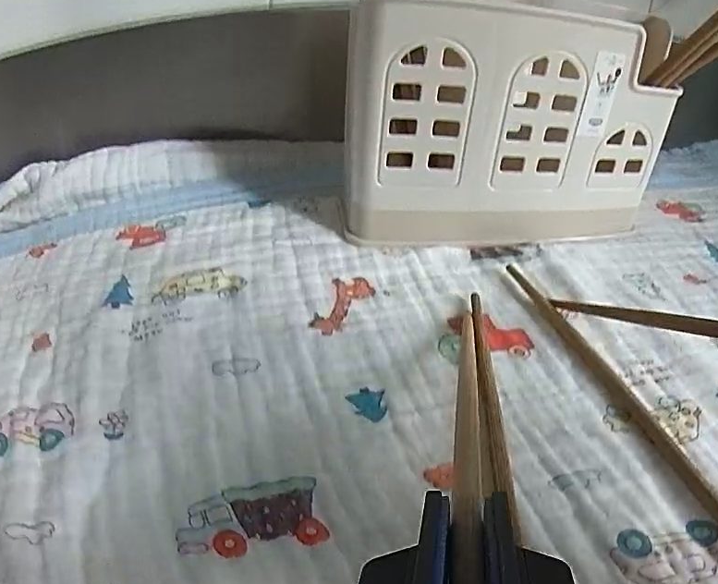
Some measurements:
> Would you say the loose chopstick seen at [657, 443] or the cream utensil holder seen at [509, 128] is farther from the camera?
The cream utensil holder.
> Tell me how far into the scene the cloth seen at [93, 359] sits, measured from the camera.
The camera is 24.9 cm from the cloth seen at [93, 359].
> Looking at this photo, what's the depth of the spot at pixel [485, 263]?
31.4 cm.
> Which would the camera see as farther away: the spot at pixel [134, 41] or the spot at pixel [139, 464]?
The spot at pixel [134, 41] is farther.
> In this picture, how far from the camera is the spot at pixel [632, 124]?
Looks like 29.5 cm.
